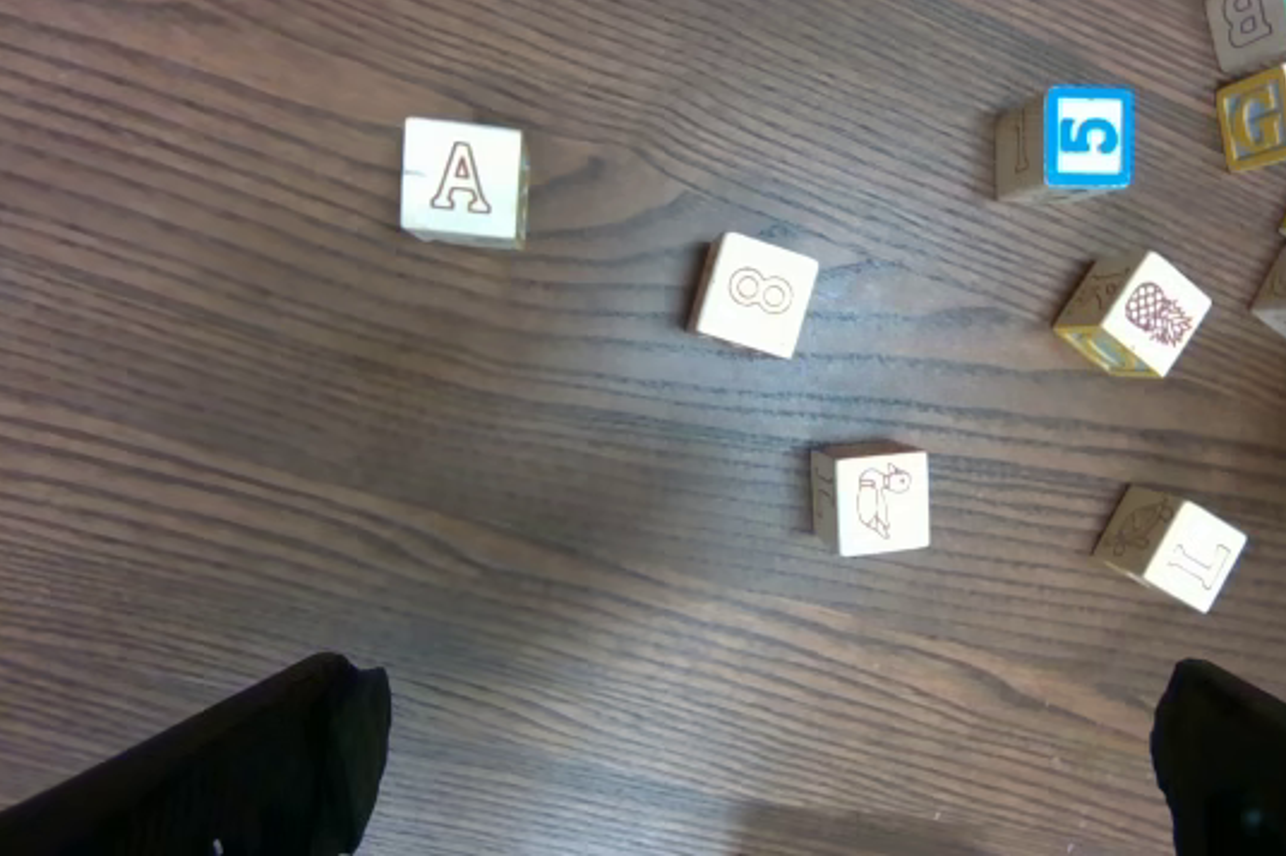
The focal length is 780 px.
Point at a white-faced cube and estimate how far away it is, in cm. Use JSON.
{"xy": [466, 159], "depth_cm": 20.8}
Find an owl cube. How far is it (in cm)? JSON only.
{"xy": [1277, 133], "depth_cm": 26.1}
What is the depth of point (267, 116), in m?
0.23
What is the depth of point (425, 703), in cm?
24.9
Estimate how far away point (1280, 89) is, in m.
0.26
